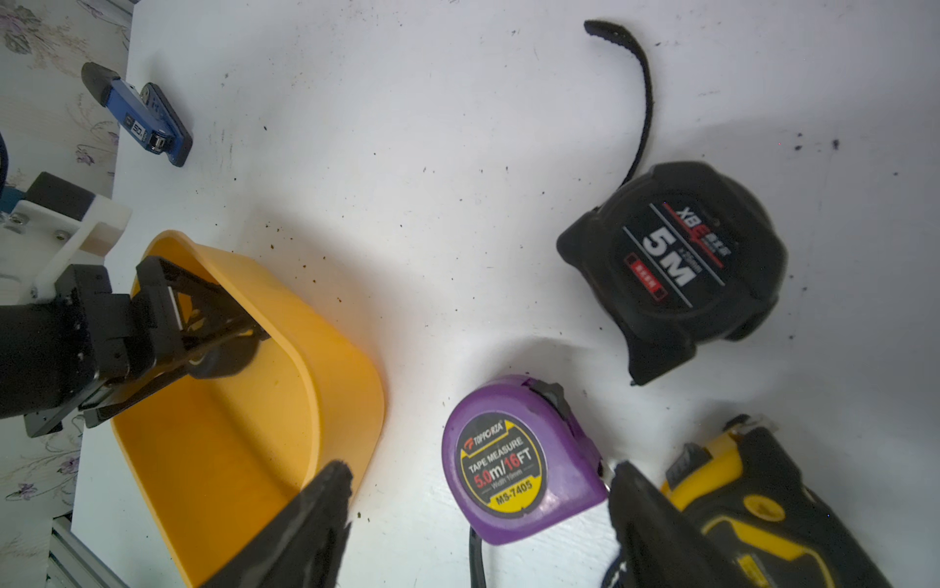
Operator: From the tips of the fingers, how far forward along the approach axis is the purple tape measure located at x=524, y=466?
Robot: 0.039 m
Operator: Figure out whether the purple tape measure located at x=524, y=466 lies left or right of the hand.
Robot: Right
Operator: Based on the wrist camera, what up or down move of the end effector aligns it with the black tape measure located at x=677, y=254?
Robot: Up by 0.045 m
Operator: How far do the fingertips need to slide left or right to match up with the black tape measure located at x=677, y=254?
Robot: Right by 0.075 m
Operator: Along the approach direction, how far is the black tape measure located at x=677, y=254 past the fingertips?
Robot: 0.053 m
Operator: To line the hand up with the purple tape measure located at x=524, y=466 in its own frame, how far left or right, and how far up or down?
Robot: Right by 0.023 m; down by 0.045 m
